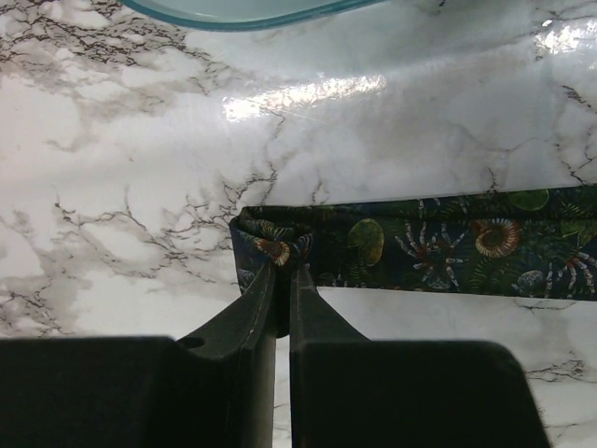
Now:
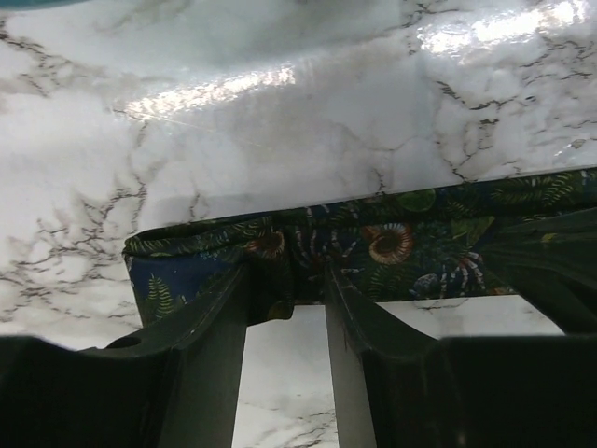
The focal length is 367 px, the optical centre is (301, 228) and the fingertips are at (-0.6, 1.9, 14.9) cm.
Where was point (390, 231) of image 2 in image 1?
[497, 225]
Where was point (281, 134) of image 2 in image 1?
[401, 132]
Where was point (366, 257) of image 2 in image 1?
[471, 248]
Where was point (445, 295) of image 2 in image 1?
[550, 294]
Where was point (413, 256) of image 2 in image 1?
[519, 251]
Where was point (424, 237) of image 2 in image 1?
[532, 234]
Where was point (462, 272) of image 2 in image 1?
[570, 271]
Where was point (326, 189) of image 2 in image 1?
[439, 183]
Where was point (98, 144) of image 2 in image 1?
[242, 135]
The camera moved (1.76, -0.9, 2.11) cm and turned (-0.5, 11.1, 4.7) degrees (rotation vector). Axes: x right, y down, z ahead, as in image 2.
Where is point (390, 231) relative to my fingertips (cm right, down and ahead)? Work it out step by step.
In image 1: (497, 225)
Lens distortion: small, but the point shifts too little to triangulate reliably
Depth by eye ≈ 14.9 cm
Right of the camera = (x − centre x) × depth / focal length = (390 − 301) × 14.9 / 367 = 3.6 cm
Down from the camera = (y − centre y) × depth / focal length = (231 − 228) × 14.9 / 367 = 0.1 cm
From the fingertips = (right, down, depth) − fingertips = (3.6, 0.1, 14.9) − (-0.6, 1.9, 14.9) = (4.2, -1.8, 0.0) cm
Would the fingertips close on that exact spot? maybe
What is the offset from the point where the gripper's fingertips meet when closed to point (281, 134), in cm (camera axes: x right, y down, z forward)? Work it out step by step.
In image 1: (401, 132)
Lens distortion: small
Corrected for the turn = (401, 132) rotated by (0.5, -11.1, -4.7) degrees = (320, 127)
Shift in x = 320 − 281 = 39 px
Pixels from centre = 320 − 301 = 19 px
Depth = (focal length × move right − pixels from centre × move ahead) / shift = (367 × 1.76 − 19 × 2.11) / 39 = (645.92 − 40.09) / 39 = 605.83 / 39 = 15.5 cm
Right of the camera = (x − centre x) × depth / focal length = (281 − 301) × 15.5 / 367 = -0.8 cm
Down from the camera = (y − centre y) × depth / focal length = (134 − 228) × 15.5 / 367 = -4.0 cm
From the fingertips = (right, down, depth) − fingertips = (-0.8, -4.0, 15.5) − (-0.6, 1.9, 14.9) = (-0.2, -5.9, 0.6) cm
Would the fingertips close on that exact spot? no
